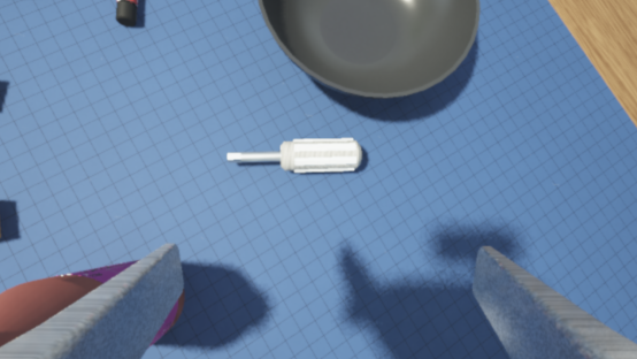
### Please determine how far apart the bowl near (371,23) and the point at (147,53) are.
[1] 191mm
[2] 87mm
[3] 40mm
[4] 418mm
[1] 191mm

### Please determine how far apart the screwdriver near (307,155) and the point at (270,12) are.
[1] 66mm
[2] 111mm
[2] 111mm

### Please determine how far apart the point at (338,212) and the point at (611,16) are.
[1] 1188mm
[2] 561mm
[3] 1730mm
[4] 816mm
[3] 1730mm

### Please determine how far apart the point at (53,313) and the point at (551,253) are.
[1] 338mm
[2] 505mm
[1] 338mm

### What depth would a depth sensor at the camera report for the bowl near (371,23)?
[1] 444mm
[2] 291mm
[2] 291mm

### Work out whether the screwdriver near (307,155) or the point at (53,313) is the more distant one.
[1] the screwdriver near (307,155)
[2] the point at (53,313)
[1] the screwdriver near (307,155)

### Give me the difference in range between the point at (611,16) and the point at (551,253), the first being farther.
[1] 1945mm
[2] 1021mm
[2] 1021mm

